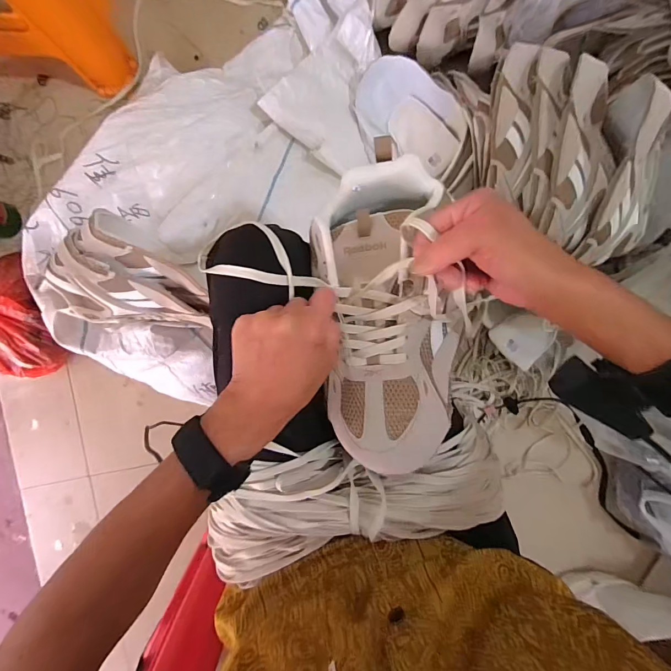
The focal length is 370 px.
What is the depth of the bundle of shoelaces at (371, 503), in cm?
35.4
